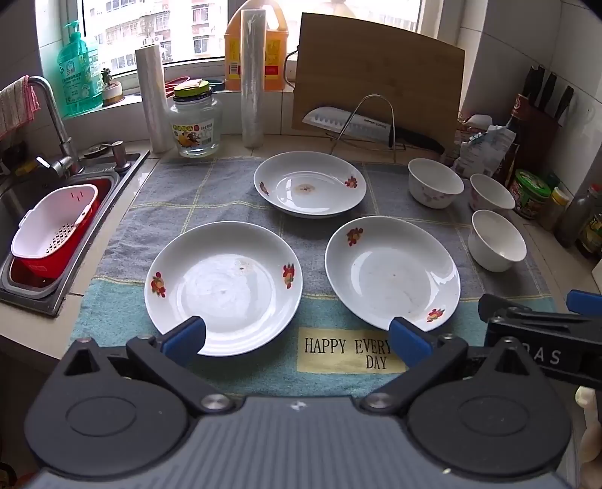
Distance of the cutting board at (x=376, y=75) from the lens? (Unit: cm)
roughly 45.8 cm
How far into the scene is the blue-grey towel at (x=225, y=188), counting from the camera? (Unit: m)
roughly 0.464 m
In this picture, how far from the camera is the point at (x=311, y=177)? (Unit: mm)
roughly 490 mm
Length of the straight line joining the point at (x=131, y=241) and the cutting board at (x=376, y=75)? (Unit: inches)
roughly 21.0 in
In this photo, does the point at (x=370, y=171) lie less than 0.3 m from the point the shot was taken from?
no
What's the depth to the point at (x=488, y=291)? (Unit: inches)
roughly 13.9 in
